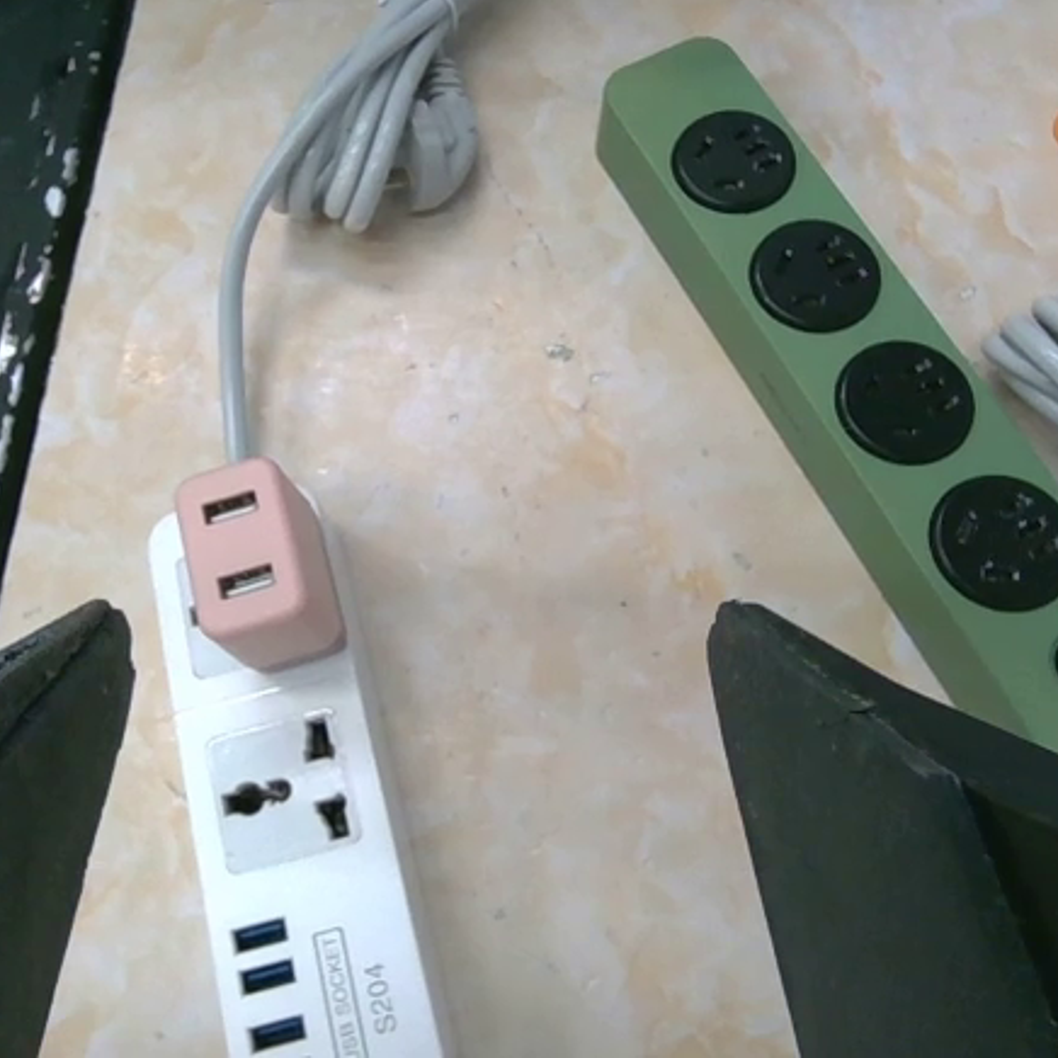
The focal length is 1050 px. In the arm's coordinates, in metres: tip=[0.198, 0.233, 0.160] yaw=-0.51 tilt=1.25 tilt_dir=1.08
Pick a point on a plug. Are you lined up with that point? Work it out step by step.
Plug: at (256, 566)
Spot straight below the gripper: (460, 758)
Gap right in the picture ≈ -0.043 m
Gap up in the picture ≈ 0.032 m
Picture right, in the arm's axes = (cos(yaw), sin(yaw)) = (cos(-0.51), sin(-0.51)) = (0.873, -0.488)
Picture up, in the arm's axes = (-sin(yaw), cos(yaw)) = (0.488, 0.873)
Move = gap right * picture right + gap up * picture up = -0.043 * (0.873, -0.488) + 0.032 * (0.488, 0.873) = (-0.022, 0.049) m
Goal = tip + move = (0.198, 0.233) + (-0.022, 0.049) = (0.176, 0.282) m
Length of the move = sqrt((-0.022)^2 + 0.049^2) = 0.054 m
Lined up (within 0.02 m)? 0.054 >= 0.02, so no
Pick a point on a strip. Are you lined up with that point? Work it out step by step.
Strip: at (299, 865)
Spot straight below the gripper: (460, 758)
Gap right in the picture ≈ -0.038 m
Gap up in the picture ≈ -0.028 m
Picture right, in the arm's axes = (cos(yaw), sin(yaw)) = (cos(-0.51), sin(-0.51)) = (0.873, -0.488)
Picture up, in the arm's axes = (-sin(yaw), cos(yaw)) = (0.488, 0.873)
Move = gap right * picture right + gap up * picture up = -0.038 * (0.873, -0.488) + (-0.028) * (0.488, 0.873) = (-0.047, -0.006) m
Goal = tip + move = (0.198, 0.233) + (-0.047, -0.006) = (0.151, 0.227) m
Length of the move = sqrt((-0.047)^2 + (-0.006)^2) = 0.047 m
Lined up (within 0.02 m)? 0.047 >= 0.02, so no
